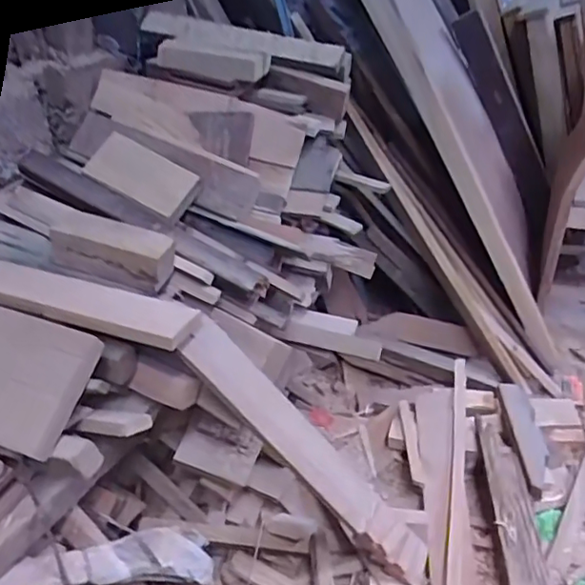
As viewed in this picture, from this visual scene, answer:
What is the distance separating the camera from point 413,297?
5.820 ft

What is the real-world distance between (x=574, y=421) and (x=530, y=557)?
1.911 feet

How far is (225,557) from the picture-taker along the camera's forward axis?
120.3 cm

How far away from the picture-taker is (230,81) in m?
1.238

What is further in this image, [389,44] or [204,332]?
[389,44]

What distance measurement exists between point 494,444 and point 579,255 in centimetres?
126.4

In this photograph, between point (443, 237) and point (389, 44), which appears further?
point (443, 237)

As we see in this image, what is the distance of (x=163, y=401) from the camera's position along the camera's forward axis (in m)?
1.017

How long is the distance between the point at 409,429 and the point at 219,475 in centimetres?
51.8

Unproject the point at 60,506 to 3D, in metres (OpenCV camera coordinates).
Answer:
(-0.365, 0.336, 0.916)

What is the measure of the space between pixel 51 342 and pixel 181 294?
10.39 inches

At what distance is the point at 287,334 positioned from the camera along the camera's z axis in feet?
3.985

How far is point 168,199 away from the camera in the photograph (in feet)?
3.763

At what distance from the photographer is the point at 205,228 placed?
3.858 ft

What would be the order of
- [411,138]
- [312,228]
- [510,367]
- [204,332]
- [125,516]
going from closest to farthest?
[204,332]
[125,516]
[312,228]
[411,138]
[510,367]

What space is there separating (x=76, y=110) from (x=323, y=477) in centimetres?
92.8

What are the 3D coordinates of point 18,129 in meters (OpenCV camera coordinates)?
(-0.562, -0.335, 1.195)

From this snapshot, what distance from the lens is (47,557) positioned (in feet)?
2.953

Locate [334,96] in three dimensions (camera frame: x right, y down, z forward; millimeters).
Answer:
(93, -430, 1279)

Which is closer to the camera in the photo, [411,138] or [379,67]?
[379,67]

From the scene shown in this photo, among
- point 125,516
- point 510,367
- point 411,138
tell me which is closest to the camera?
point 125,516

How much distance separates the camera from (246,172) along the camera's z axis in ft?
3.916

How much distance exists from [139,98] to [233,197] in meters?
0.290
